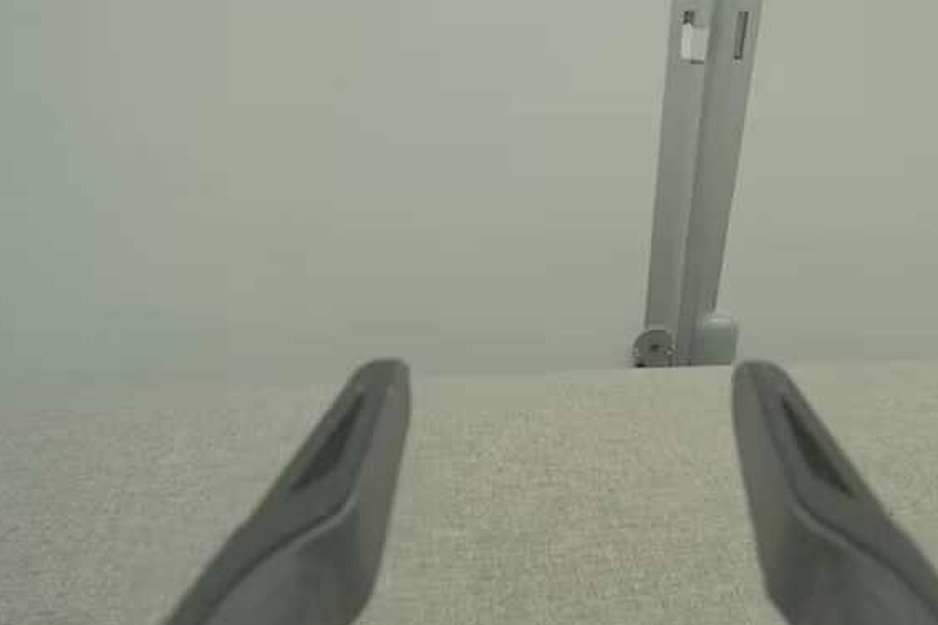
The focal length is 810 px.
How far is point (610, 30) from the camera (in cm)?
59.3
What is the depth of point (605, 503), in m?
0.298
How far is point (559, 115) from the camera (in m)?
0.617
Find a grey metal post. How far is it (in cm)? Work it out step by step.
Position in the image: (708, 105)
Endpoints: (667, 63), (753, 71)
Size in pixels = sqrt((753 - 667)^2 + (71 - 63)^2) = 86 px
Actual size: about 7.0 cm
Distance = focal length * actual size / size in pixels = 810 * 7.0 / 86 = 65.9 cm
